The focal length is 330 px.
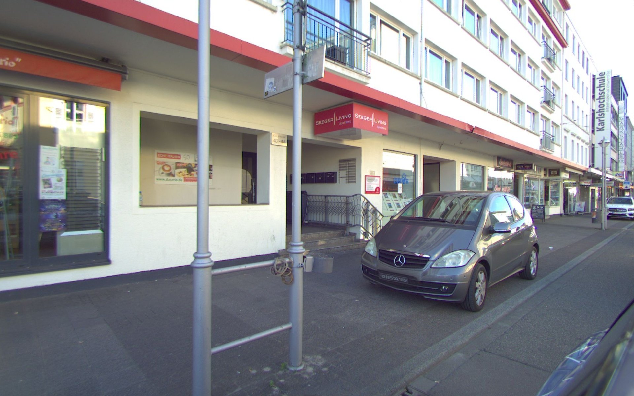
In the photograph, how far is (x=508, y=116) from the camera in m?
16.6

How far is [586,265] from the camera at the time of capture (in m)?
7.26

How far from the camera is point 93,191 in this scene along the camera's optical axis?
197 inches

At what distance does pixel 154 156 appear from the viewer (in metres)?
7.32

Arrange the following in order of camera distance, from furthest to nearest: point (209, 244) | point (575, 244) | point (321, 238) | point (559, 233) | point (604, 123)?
point (604, 123), point (559, 233), point (575, 244), point (321, 238), point (209, 244)

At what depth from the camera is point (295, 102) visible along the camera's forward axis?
2.83 metres

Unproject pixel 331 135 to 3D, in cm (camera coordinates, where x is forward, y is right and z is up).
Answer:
(816, 46, 141)

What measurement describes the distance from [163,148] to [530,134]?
2042 centimetres

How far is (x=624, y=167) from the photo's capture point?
170 feet

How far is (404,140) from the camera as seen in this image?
10.5m

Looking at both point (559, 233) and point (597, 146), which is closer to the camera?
point (559, 233)

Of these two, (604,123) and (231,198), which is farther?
(604,123)

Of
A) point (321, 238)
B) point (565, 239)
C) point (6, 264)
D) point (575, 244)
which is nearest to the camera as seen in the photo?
point (6, 264)

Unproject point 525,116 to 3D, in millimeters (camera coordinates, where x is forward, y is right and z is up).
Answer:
(19120, 12421, 4380)

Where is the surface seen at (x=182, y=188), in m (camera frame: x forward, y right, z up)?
(7.73, -3.08, 0.14)

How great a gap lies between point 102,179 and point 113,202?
443 millimetres

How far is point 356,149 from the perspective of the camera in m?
9.17

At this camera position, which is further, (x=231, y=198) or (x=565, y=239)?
(x=231, y=198)

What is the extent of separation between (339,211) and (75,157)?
6.41 m

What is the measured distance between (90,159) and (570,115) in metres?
33.3

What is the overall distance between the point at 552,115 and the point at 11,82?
2807 centimetres

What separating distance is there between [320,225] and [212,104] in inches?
310

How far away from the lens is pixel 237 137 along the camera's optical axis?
10.5 m
